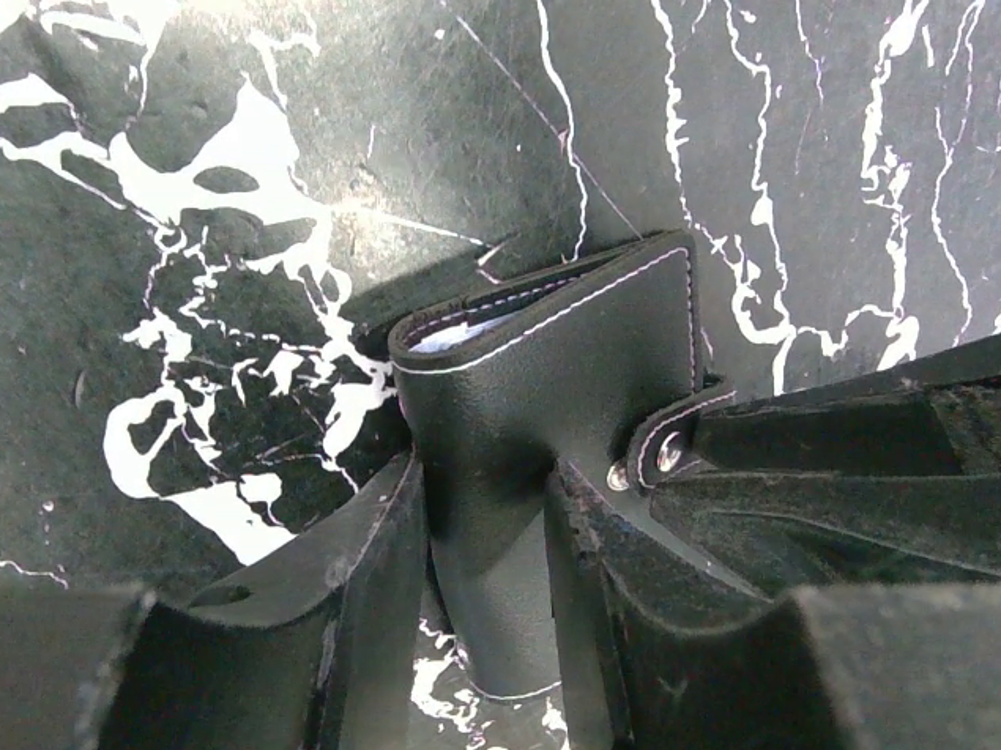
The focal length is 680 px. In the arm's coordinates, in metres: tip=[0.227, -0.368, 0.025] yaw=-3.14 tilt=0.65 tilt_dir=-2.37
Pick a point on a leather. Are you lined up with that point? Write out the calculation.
Leather: pixel (532, 394)
Going straight down, the gripper lands at: (482, 465)
Error right in the image ≈ 0.006 m
Error up in the image ≈ 0.019 m
Image right, in the arm's axes = (cos(yaw), sin(yaw)) = (cos(-3.14), sin(-3.14)) = (-1.000, -0.002)
Image up, in the arm's axes = (-sin(yaw), cos(yaw)) = (0.002, -1.000)
Move = error right × image right + error up × image up = 0.006 × (-1.000, -0.002) + 0.019 × (0.002, -1.000) = (-0.006, -0.019) m
New position = tip + move = (0.227, -0.368) + (-0.006, -0.019) = (0.221, -0.387) m
Distance to move = √((-0.006)² + (-0.019)²) = 0.01992 m
Lined up (within 0.02 m)? 0.01992 < 0.02, so yes
